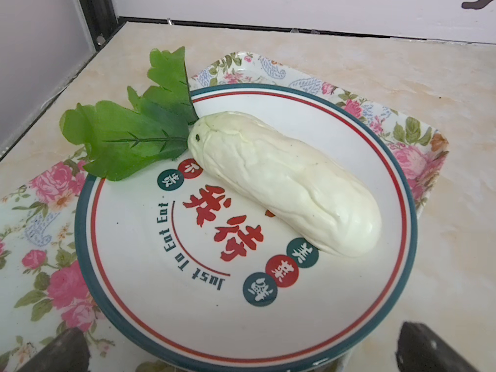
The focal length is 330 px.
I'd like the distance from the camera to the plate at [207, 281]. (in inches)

The plate at [207, 281] is at a depth of 7.0 inches.

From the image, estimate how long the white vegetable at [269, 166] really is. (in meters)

A ruler laid along the white vegetable at [269, 166] would read about 0.120 meters.

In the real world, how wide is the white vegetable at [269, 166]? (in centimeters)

The breadth of the white vegetable at [269, 166] is about 3.9 centimeters.

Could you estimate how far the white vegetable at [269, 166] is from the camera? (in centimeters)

Seen from the camera, the white vegetable at [269, 166] lies at a depth of 17.7 centimeters.

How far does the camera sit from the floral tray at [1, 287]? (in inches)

The floral tray at [1, 287] lies at roughly 7.3 inches from the camera.

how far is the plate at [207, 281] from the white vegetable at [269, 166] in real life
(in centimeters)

The straight-line distance between the white vegetable at [269, 166] and the plate at [207, 281] is 6.7 centimeters.

